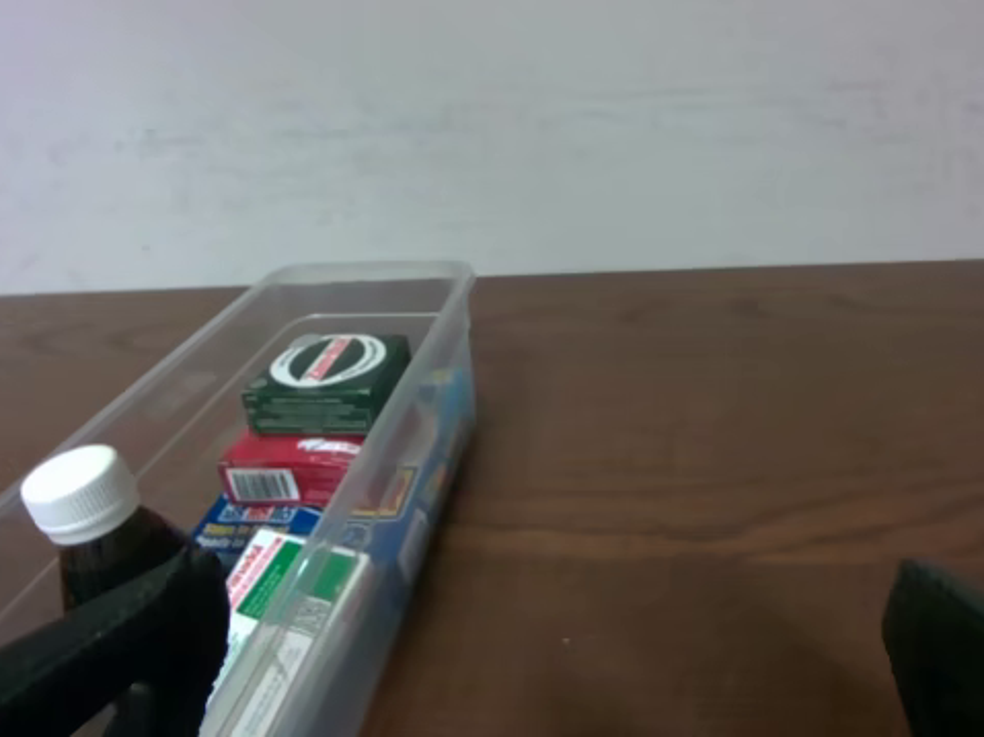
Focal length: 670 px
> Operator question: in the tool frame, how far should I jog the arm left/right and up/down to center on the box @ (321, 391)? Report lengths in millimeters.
In gripper coordinates, pointing the fingers straight at the box @ (321, 391) calls for a shift of 105 millimeters to the left and 63 millimeters down.
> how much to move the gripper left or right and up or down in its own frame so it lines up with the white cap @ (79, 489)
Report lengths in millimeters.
You'd move 152 millimeters to the left and 53 millimeters down.
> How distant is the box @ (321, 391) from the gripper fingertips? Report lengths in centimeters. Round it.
That's about 23 centimeters.
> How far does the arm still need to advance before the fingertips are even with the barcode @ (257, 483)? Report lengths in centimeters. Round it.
Around 18 centimeters forward.
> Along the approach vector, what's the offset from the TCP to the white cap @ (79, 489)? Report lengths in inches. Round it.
4 inches ahead.
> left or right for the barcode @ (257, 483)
Left, that's it.
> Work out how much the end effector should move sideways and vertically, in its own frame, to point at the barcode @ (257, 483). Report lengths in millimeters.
To line the gripper up with the barcode @ (257, 483) in its own frame, it should move 138 millimeters to the left and 106 millimeters down.
